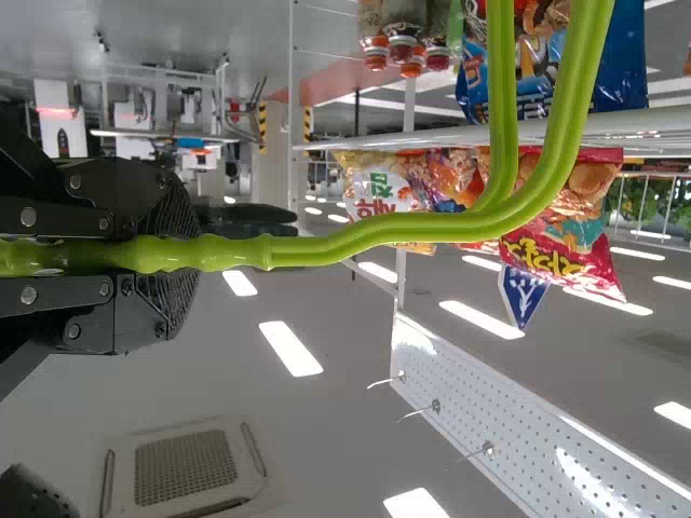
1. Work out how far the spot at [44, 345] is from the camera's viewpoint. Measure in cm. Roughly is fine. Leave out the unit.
12
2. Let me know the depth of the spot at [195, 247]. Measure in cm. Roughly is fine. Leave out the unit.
14
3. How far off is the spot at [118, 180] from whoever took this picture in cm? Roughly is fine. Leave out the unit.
14
